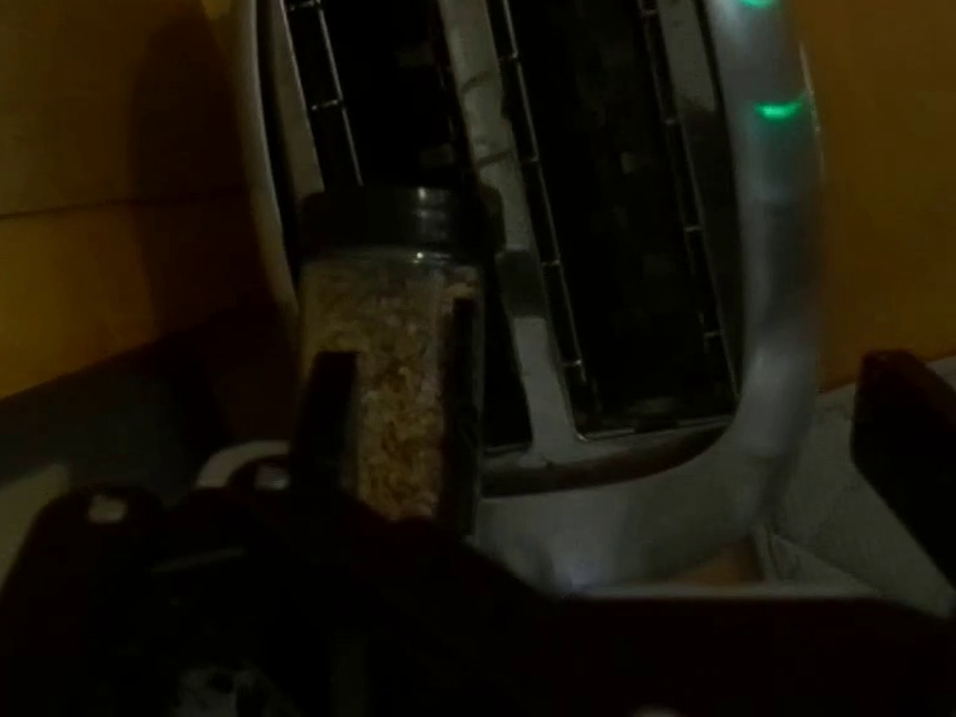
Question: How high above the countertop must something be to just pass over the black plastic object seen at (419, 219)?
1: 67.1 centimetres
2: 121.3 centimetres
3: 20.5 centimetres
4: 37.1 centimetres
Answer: 3

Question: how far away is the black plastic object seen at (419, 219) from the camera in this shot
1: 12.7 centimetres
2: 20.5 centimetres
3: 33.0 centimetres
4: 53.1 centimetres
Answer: 2

